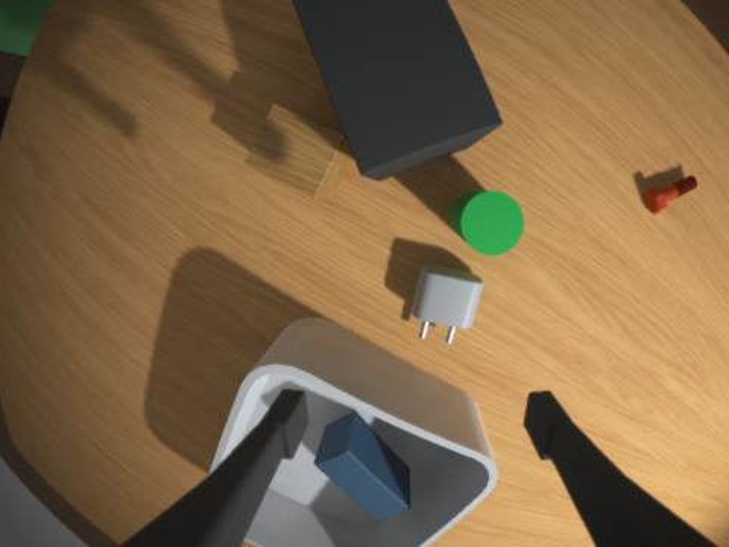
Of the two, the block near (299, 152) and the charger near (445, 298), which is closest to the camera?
The block.

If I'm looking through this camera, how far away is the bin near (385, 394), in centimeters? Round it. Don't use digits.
Twenty centimetres.

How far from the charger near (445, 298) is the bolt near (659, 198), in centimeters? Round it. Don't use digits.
Eighteen centimetres.

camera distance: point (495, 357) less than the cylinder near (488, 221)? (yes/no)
No.

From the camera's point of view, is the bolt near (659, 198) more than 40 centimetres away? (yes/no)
No.

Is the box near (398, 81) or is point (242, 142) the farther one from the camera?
Point (242, 142).

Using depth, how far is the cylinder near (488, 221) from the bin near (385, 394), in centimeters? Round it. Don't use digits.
Twelve centimetres.

